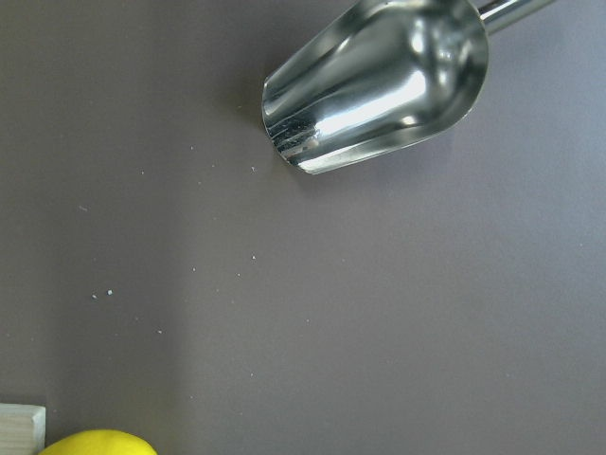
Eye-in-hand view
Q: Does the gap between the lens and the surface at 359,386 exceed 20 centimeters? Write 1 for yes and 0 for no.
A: 1
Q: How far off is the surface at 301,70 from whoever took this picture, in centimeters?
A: The surface at 301,70 sits 28.0 centimeters from the camera.
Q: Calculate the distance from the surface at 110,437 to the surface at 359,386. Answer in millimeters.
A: The direct distance between the surface at 110,437 and the surface at 359,386 works out to 177 millimeters.
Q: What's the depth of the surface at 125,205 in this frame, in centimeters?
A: The camera sees the surface at 125,205 at a depth of 30.1 centimeters.
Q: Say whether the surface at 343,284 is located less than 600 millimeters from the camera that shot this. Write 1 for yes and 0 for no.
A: 1
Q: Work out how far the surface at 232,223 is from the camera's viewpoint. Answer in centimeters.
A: The surface at 232,223 has a depth from the camera of 31.0 centimeters.
